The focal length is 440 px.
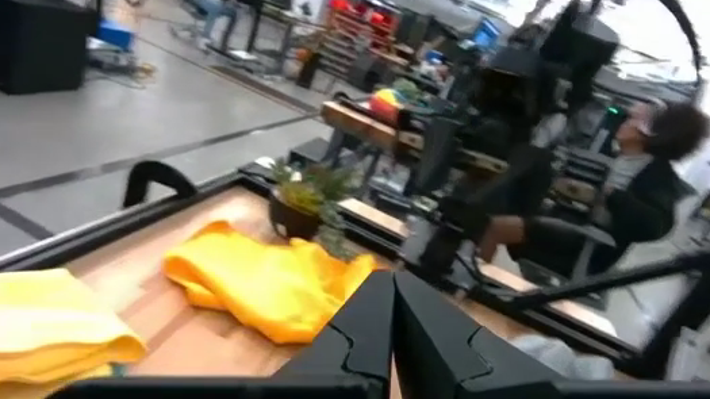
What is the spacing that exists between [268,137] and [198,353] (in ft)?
11.916

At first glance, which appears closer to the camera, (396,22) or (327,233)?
(327,233)

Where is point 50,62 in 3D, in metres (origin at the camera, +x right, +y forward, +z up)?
(-2.056, 2.984, 0.922)

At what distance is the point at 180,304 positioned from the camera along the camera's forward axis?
45.4 centimetres

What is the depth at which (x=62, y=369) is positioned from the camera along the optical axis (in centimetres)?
27.9

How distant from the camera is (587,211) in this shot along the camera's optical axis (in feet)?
1.169

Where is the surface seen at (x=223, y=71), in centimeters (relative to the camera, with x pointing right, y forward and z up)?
(-159.3, 538.6, 155.8)

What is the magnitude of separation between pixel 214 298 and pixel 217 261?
0.072 meters

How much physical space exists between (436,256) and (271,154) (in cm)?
297.5

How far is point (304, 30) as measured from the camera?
5542 mm

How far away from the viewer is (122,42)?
162.07 inches

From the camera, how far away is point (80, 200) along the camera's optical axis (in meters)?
2.050

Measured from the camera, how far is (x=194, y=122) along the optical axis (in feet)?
11.713

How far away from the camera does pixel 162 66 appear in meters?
4.630

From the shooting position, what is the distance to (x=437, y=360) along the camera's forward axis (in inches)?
2.56

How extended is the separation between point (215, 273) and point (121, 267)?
0.099 metres

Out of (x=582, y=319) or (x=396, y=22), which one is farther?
(x=396, y=22)

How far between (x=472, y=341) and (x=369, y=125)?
1705mm

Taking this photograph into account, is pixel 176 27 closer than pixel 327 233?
No

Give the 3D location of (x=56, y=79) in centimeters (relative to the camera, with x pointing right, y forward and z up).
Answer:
(-207.8, 306.6, 83.6)

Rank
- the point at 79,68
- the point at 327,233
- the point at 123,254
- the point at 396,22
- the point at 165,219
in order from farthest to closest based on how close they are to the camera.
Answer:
the point at 396,22 > the point at 79,68 > the point at 327,233 > the point at 165,219 > the point at 123,254

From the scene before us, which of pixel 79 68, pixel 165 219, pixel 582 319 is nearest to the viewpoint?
pixel 165 219

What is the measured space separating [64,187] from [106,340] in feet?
7.170
